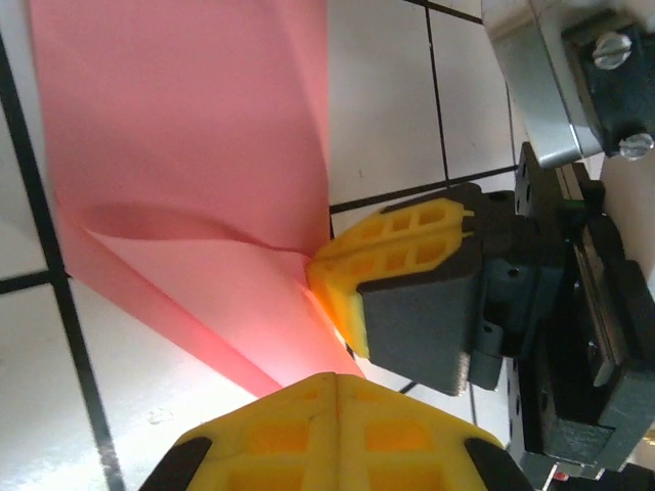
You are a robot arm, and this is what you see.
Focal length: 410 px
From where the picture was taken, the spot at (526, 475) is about 12.0 cm away.
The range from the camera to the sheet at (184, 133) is 13.0 cm.
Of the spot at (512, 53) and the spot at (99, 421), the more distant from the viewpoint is the spot at (99, 421).
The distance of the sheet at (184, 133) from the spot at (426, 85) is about 14.8 cm.
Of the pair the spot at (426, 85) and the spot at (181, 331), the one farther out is the spot at (426, 85).
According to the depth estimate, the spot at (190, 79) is 13.1 cm from the camera.
